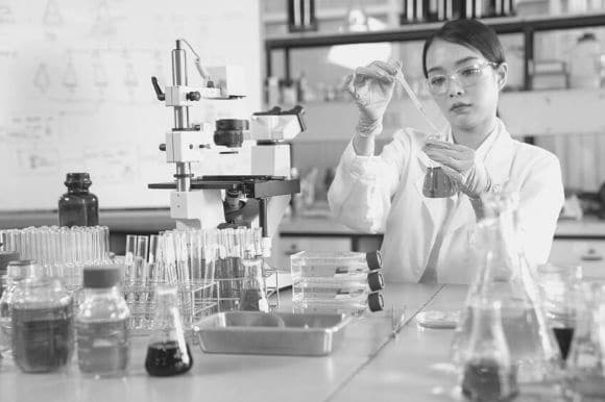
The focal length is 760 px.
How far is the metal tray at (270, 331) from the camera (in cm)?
143.7
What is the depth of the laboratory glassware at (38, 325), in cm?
137.2
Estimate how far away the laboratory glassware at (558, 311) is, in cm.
133.1
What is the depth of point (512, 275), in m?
1.253
